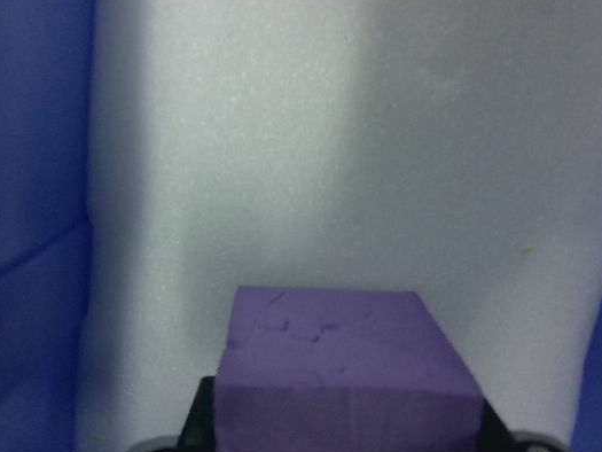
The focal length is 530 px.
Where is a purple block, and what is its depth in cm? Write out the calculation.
Pixel: (343, 388)
Opposite edges: (215, 386), (477, 386)
Span in pixels = 477 − 215 = 262 px
Actual span ≈ 5.8 cm
Depth = focal length × actual span / span in pixels = 530 × 5.8 / 262 = 11.7 cm
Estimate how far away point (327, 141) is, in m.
0.17
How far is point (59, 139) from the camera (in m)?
0.14
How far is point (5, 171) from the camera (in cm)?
12.0
